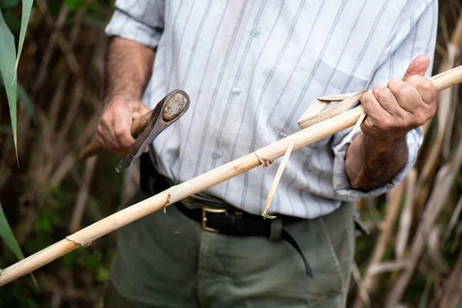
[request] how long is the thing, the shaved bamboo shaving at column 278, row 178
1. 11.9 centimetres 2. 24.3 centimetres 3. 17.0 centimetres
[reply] 1
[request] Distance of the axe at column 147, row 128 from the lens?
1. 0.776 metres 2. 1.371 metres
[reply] 2
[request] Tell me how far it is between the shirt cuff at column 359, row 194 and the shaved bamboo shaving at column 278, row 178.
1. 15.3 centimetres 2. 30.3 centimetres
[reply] 2
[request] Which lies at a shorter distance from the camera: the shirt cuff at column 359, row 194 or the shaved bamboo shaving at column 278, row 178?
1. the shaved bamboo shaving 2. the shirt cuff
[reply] 1
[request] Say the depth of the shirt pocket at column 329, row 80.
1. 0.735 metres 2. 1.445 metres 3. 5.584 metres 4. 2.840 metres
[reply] 2
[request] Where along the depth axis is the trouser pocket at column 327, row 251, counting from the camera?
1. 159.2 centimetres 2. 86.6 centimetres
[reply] 1
